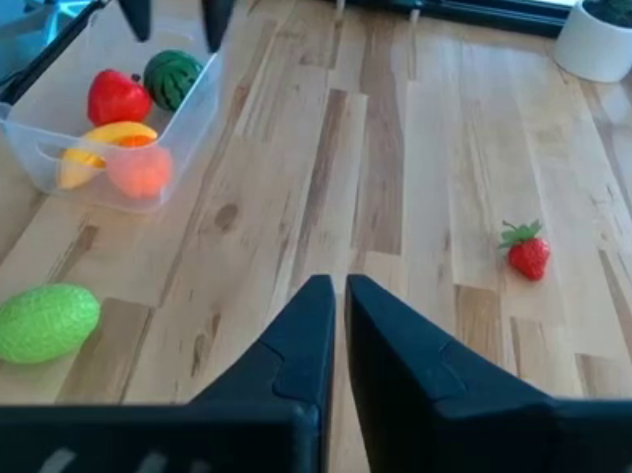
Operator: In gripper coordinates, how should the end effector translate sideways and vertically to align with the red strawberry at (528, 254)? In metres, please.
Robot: 0.187 m right, 0.132 m down.
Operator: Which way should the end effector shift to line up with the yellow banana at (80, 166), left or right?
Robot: Left.
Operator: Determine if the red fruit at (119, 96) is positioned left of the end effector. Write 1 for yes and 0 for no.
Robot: 1
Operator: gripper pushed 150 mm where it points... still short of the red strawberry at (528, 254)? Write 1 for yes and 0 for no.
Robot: 1
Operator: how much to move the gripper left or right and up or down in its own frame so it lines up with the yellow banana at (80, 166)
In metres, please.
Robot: 0.175 m left, 0.057 m down.
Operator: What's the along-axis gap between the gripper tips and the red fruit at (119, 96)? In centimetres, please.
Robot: 38.4 cm.
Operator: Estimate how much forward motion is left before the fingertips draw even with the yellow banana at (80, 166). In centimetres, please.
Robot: 29.5 cm.
